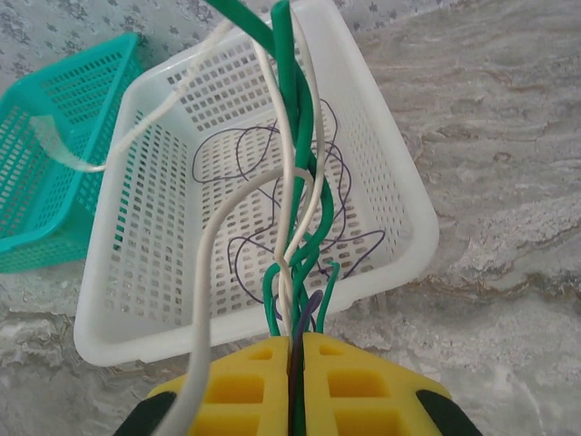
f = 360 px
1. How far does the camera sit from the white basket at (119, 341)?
25.9 centimeters
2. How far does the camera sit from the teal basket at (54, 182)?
56.8 centimeters
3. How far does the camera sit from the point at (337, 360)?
7.5 centimeters
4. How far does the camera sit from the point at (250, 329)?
21.0 centimeters
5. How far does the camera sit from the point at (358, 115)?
31.3 centimeters
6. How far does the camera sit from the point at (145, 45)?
55.5 centimeters
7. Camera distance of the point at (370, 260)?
31.2 centimeters
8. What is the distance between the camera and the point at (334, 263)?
32.1 centimeters
